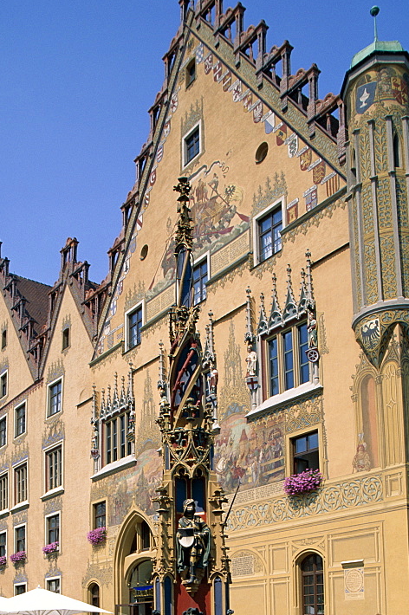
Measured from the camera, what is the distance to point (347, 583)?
778 inches

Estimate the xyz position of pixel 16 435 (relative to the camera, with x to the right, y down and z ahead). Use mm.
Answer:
(-8700, 5928, 42375)

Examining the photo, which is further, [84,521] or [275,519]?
[84,521]

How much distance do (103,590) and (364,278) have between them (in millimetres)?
16576

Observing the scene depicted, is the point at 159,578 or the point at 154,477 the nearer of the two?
the point at 159,578

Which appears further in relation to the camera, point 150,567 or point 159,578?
point 150,567

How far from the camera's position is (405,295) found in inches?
779

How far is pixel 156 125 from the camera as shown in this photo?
1283 inches

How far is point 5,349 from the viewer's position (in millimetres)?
45242

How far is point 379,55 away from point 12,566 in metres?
28.7

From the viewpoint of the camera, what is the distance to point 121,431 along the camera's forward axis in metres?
31.9

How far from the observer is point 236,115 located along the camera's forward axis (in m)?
27.2

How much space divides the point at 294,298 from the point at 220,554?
12146 mm

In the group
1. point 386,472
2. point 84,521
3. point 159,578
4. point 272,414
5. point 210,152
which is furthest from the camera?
point 84,521

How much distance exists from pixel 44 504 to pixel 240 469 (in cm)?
1602

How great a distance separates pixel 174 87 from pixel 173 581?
22.9m

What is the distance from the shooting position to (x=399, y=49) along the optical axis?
69.9 feet

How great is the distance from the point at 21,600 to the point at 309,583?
7934 millimetres

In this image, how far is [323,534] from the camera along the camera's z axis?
67.9ft

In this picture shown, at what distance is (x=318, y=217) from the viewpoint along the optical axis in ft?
74.4

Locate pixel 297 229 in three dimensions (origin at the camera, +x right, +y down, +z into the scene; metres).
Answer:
(2.36, -1.99, 23.39)

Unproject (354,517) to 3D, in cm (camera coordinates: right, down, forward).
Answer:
(323, 452, 1987)

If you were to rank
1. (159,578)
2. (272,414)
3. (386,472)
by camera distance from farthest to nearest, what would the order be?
(272,414) > (386,472) > (159,578)
